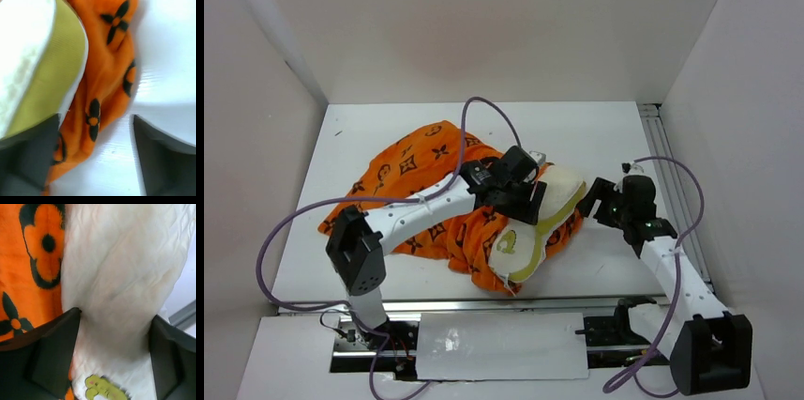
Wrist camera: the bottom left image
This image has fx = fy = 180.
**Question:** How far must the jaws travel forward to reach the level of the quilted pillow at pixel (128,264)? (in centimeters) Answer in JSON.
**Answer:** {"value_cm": 2.3}

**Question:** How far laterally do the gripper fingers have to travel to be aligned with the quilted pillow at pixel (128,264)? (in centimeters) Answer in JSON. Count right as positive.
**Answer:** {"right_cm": 1.4}

